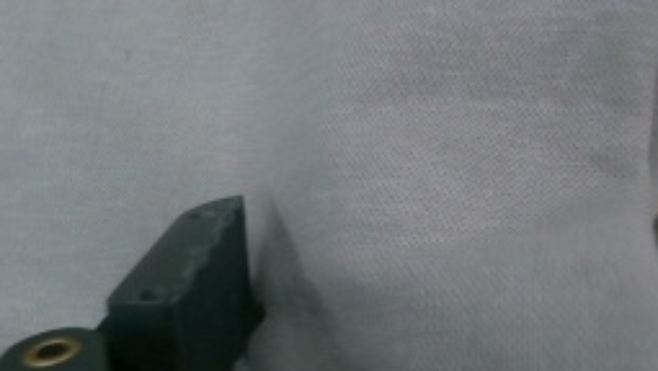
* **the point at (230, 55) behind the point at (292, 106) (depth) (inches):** 1
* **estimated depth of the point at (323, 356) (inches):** 3
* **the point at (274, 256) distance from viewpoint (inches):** 3
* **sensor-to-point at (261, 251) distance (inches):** 4
